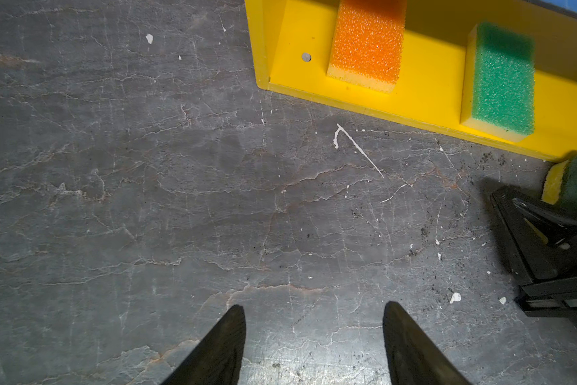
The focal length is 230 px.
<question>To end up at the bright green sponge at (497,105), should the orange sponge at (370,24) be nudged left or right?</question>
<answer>right</answer>
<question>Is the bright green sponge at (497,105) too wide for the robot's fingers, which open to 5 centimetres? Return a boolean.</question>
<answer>True</answer>
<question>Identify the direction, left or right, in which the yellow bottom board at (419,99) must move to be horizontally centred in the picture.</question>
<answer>left</answer>
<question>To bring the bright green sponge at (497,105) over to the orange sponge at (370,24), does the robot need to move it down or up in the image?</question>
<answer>up</answer>
